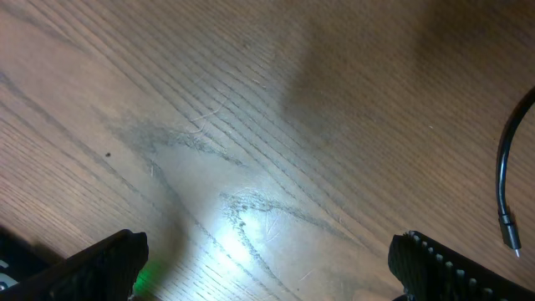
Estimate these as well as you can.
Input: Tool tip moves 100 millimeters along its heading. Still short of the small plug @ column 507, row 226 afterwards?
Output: No
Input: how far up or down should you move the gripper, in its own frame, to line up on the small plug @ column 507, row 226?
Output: 57 millimeters down
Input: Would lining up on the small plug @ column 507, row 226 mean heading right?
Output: Yes
